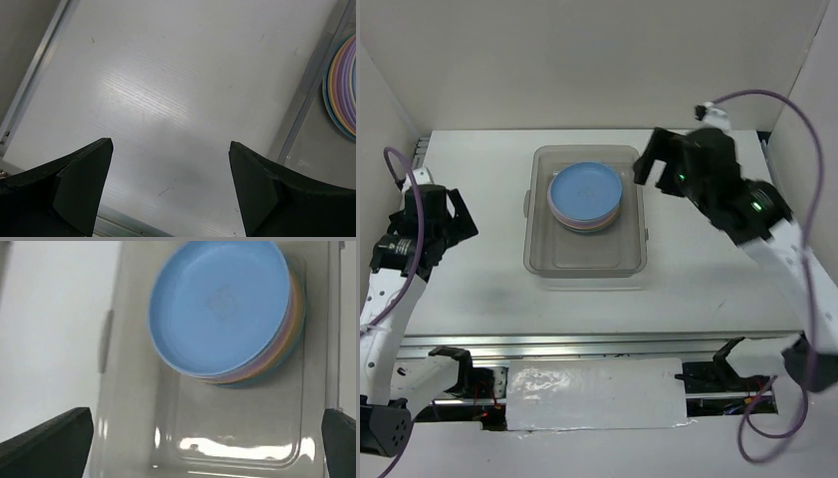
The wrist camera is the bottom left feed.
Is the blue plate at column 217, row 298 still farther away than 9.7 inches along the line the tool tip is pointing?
yes
